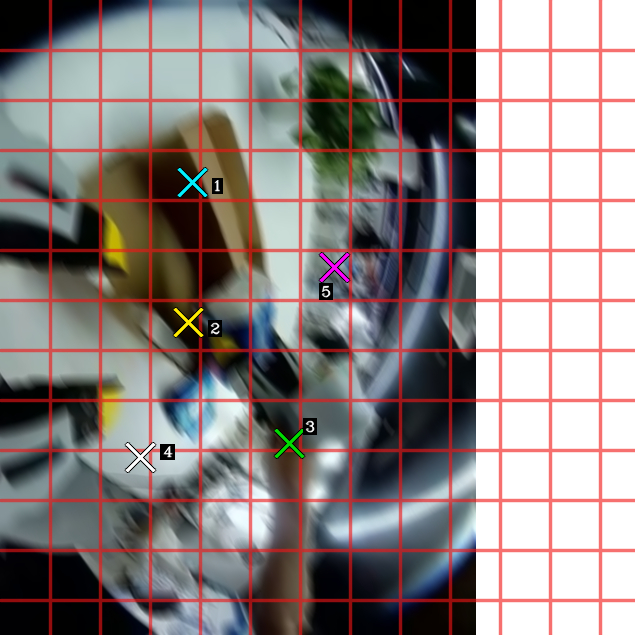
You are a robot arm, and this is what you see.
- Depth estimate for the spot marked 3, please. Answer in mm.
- 177 mm.
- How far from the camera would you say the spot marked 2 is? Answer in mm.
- 368 mm.
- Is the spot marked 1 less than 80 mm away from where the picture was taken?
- No.
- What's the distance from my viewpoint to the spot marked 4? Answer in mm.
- 397 mm.
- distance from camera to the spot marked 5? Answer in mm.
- 2528 mm.
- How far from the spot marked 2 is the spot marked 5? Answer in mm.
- 2867 mm.
